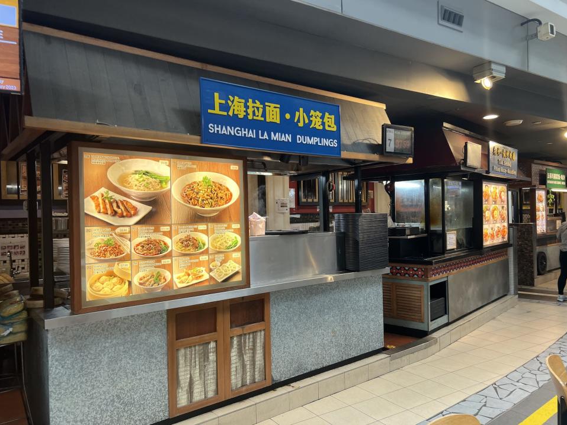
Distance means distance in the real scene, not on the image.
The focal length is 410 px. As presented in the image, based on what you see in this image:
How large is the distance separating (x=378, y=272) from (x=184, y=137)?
286cm

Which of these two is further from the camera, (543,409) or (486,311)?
(486,311)

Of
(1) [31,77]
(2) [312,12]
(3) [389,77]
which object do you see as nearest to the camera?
(1) [31,77]

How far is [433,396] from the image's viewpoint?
4167 millimetres

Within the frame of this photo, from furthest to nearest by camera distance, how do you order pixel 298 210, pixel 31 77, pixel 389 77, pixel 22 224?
pixel 298 210 → pixel 22 224 → pixel 389 77 → pixel 31 77

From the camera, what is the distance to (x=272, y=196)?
8.45m

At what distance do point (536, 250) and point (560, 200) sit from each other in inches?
225

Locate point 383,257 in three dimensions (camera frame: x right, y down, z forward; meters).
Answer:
(1.19, 0.54, 4.88)

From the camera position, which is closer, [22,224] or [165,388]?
[165,388]

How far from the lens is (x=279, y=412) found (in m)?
3.83

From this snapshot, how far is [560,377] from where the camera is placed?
2284 mm

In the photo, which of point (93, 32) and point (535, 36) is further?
point (535, 36)

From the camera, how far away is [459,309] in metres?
6.51

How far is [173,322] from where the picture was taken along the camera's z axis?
3.36m

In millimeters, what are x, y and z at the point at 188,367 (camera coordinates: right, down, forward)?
(-808, 1318, 3448)

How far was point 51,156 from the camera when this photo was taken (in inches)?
133

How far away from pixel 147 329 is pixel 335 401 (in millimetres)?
2066

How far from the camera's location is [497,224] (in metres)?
8.11

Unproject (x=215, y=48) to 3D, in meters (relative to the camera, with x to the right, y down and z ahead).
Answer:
(-0.59, -1.43, 3.54)

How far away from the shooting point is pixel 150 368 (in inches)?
128

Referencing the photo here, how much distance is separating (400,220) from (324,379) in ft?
12.1

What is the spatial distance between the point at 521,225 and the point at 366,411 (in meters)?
8.41

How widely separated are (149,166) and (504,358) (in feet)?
16.3
